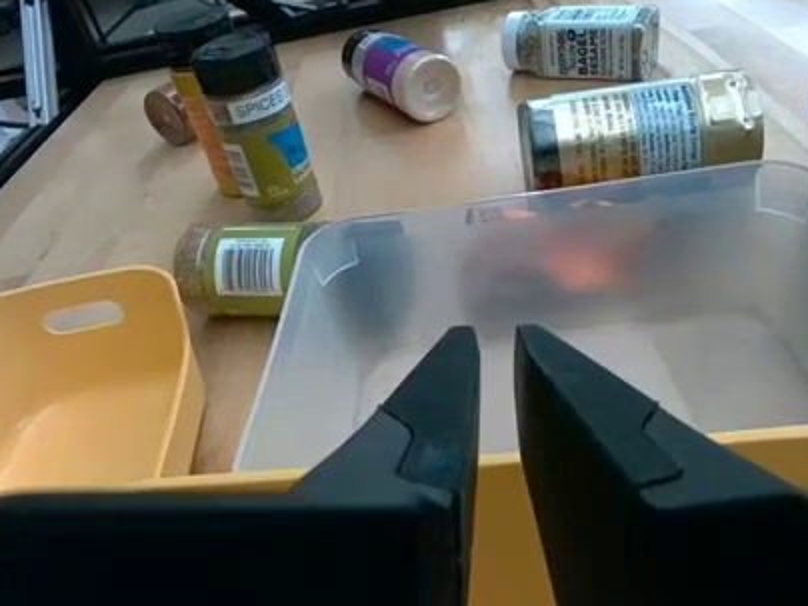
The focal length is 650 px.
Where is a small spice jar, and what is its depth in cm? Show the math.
Pixel: (567, 43)
Edges: (503, 42), (657, 42)
Size in the image = 657 - 503 = 154 px
Physical size ~ 12.6 cm
Distance from the camera = focal length * physical size / size in the image = 650 * 12.6 / 154 = 53.2 cm
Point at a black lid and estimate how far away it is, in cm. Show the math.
Pixel: (235, 63)
Edges: (199, 77), (273, 48)
Size in the image = sqrt((273 - 199)**2 + (77 - 48)**2) = 79 px
Physical size ~ 4.5 cm
Distance from the camera = focal length * physical size / size in the image = 650 * 4.5 / 79 = 37.0 cm
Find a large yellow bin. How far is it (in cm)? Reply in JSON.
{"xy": [39, 397], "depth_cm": 30.5}
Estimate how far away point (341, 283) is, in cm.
26.7
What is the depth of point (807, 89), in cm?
45.2
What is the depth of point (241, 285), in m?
0.317
